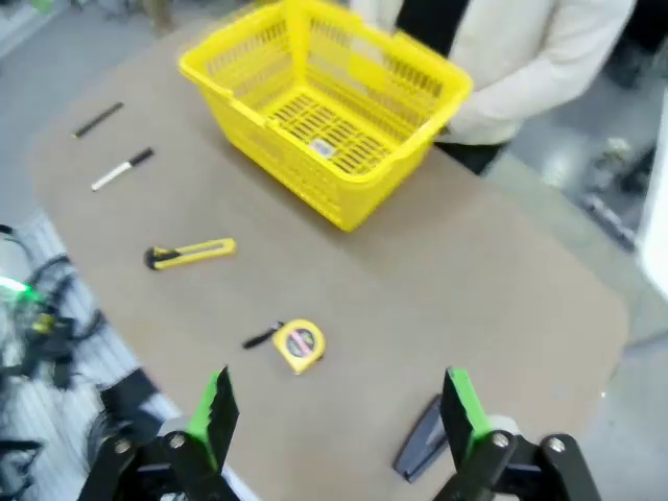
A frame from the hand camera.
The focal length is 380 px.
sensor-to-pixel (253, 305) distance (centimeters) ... 52
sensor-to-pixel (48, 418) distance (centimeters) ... 56
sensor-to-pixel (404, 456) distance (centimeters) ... 41
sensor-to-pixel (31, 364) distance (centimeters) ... 58
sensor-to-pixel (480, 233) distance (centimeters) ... 57
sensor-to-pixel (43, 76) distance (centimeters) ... 205
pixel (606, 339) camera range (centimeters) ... 50
